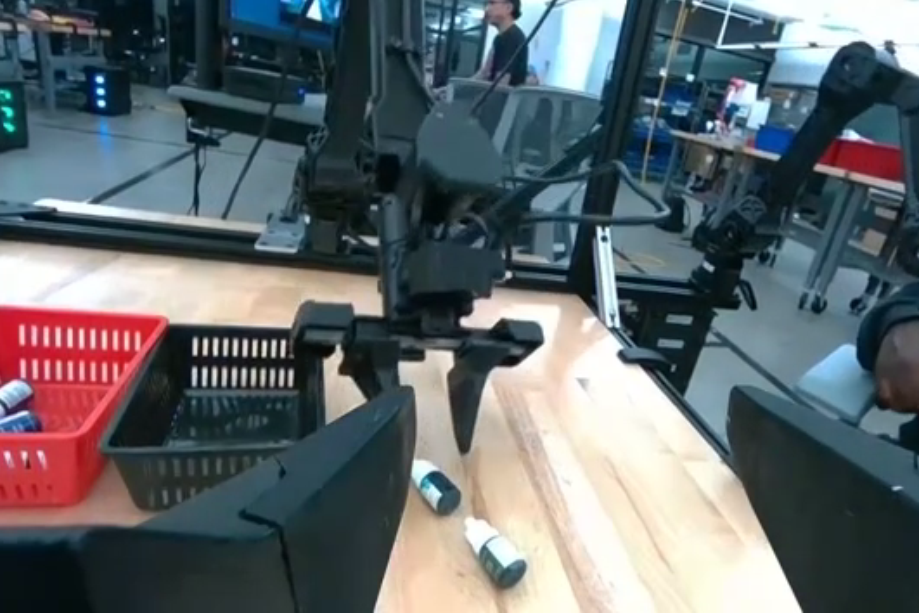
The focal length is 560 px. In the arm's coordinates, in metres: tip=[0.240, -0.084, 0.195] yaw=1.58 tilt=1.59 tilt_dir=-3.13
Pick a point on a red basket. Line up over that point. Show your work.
Red basket: pixel (75, 352)
Going straight down, the gripper lands: below the picture
Error right in the picture ≈ -0.310 m
Error up in the picture ≈ 0.273 m
Picture right, in the arm's axes = (cos(yaw), sin(yaw)) = (cos(1.58), sin(1.58)) = (-0.009, 1.000)
Picture up, in the arm's axes = (-sin(yaw), cos(yaw)) = (-1.000, -0.009)
Move = error right × picture right + error up × picture up = -0.310 × (-0.009, 1.000) + 0.273 × (-1.000, -0.009) = (-0.270, -0.312) m
Goal = tip + move = (0.240, -0.084) + (-0.270, -0.312) = (-0.030, -0.396) m
Length of the move = √((-0.270)² + (-0.312)²) = 0.413 m
Lined up already (within 0.02 m)? 0.413 ≥ 0.02, so no
